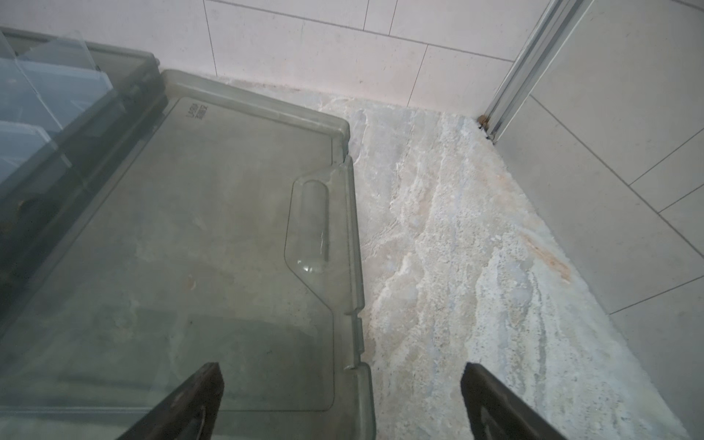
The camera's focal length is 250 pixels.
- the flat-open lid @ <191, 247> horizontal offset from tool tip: Left: 10.8 cm
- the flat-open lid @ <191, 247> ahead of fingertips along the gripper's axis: 9.9 cm
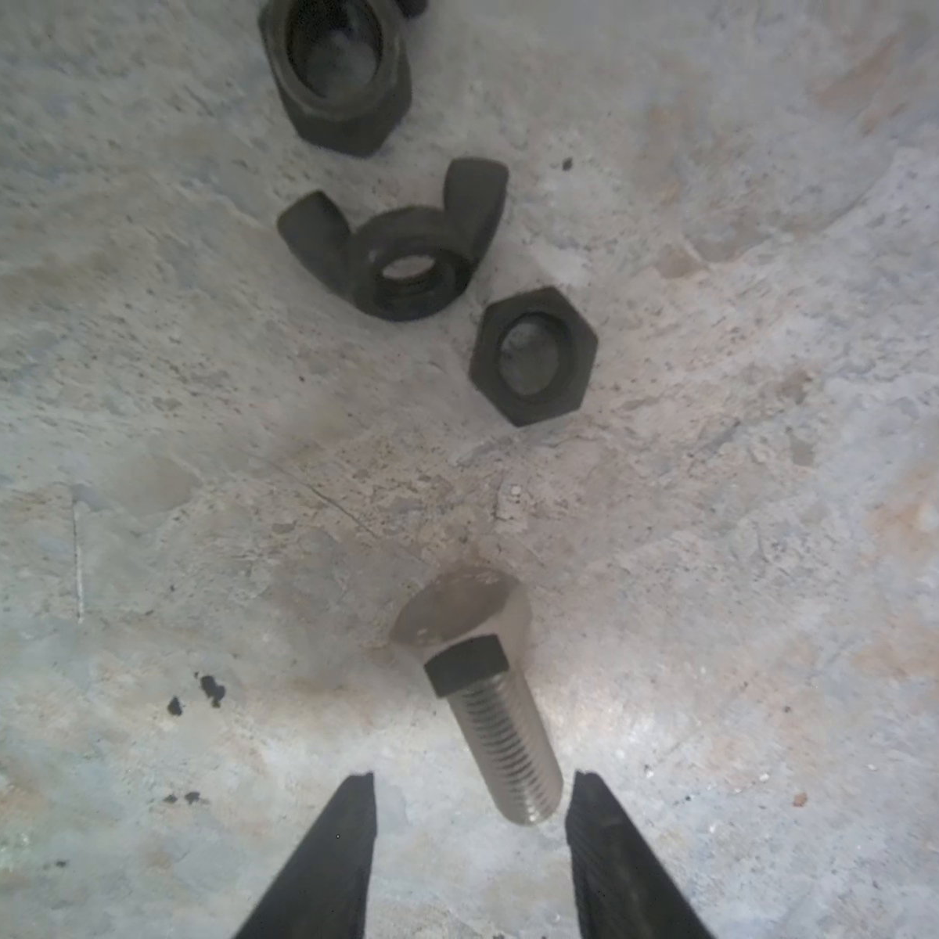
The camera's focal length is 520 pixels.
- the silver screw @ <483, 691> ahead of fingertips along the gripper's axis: 0.9 cm
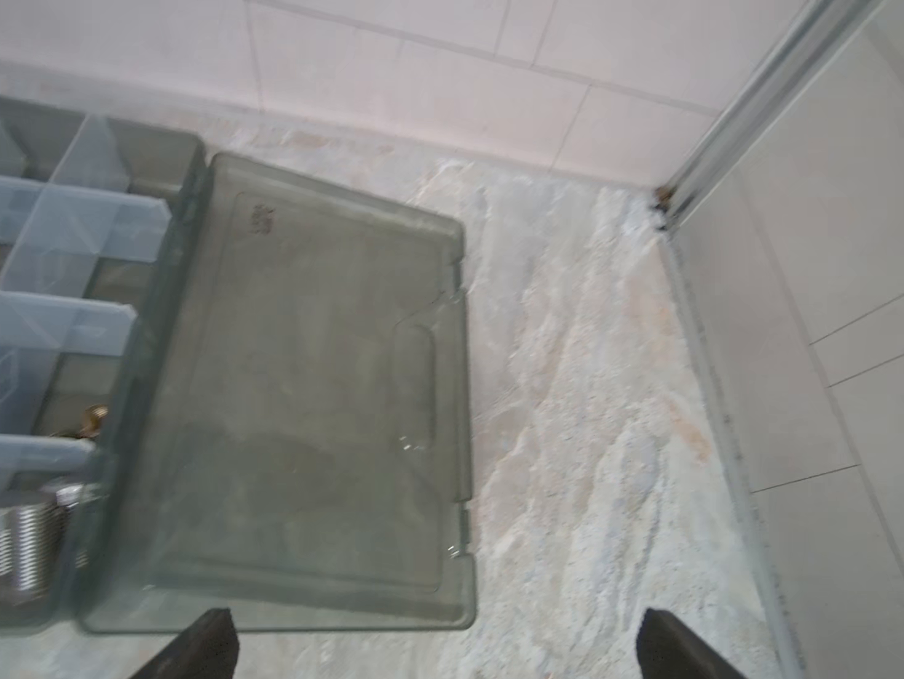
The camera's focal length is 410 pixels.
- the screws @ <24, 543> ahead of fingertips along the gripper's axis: 8.3 cm
